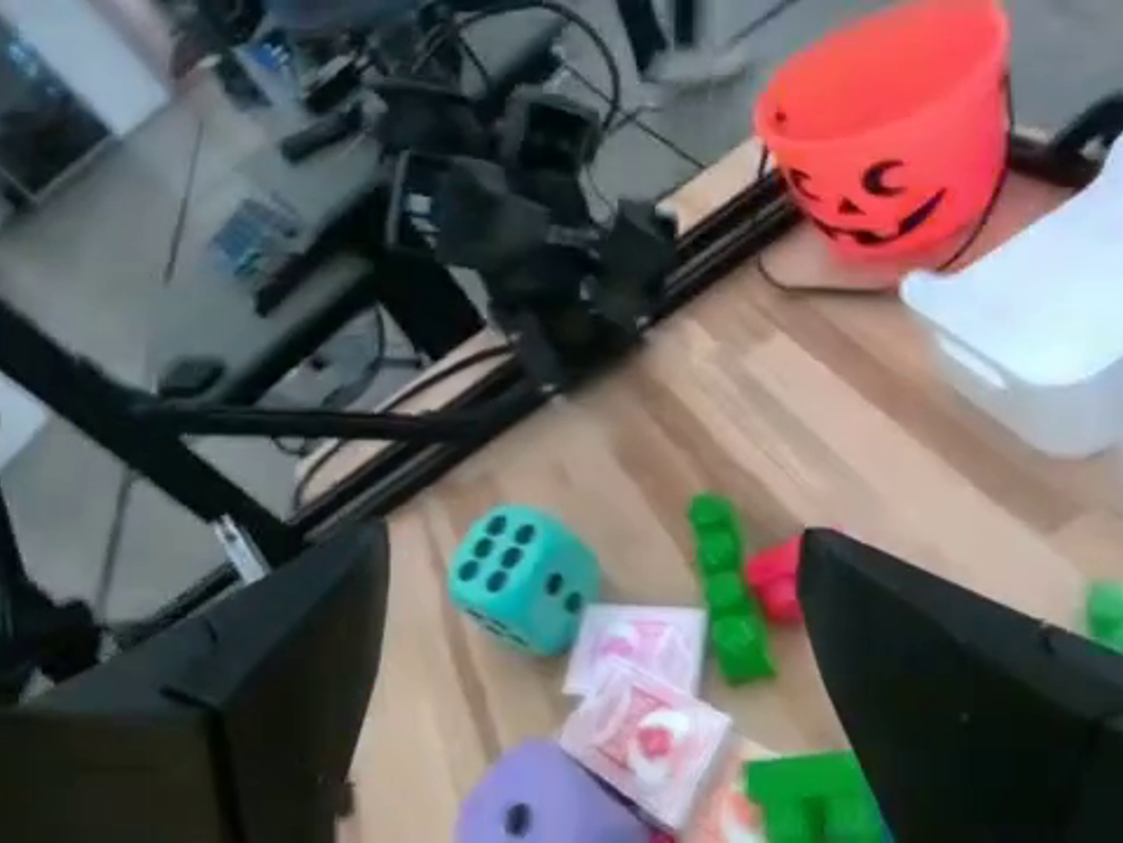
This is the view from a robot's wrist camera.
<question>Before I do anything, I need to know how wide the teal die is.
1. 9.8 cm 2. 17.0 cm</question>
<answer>1</answer>
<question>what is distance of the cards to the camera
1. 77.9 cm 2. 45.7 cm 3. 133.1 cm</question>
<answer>2</answer>
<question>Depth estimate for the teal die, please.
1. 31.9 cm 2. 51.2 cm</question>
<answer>2</answer>
